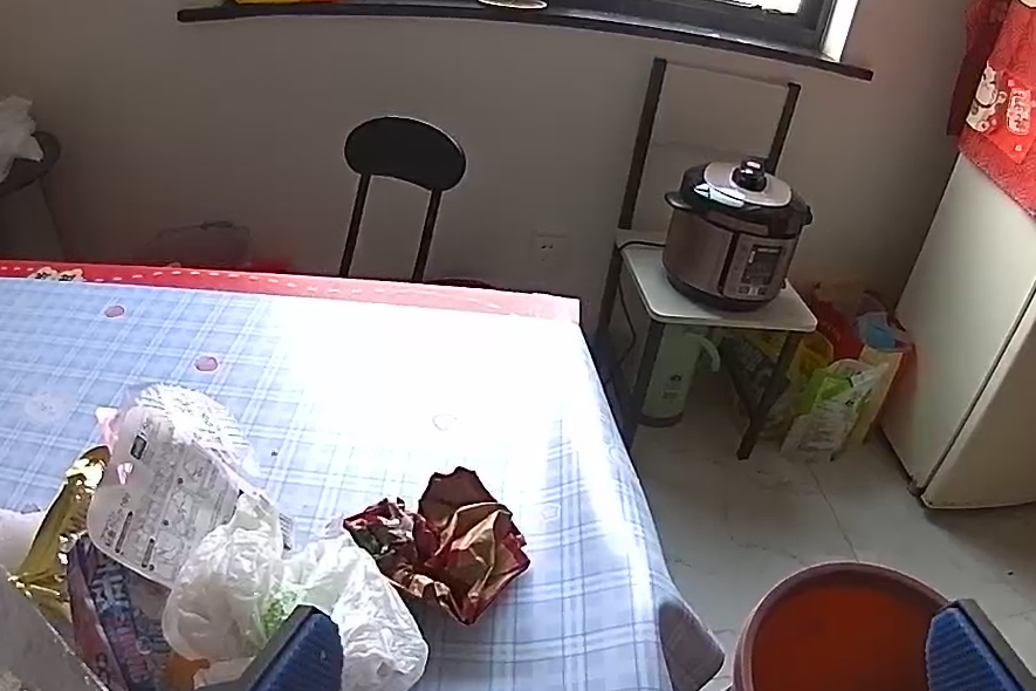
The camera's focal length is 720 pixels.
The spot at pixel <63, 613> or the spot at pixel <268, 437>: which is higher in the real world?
spot at pixel <63, 613>

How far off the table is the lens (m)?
0.461

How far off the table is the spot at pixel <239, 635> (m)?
0.117

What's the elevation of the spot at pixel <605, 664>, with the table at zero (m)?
0.028

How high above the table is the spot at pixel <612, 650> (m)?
0.030

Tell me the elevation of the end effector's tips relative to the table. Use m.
0.353

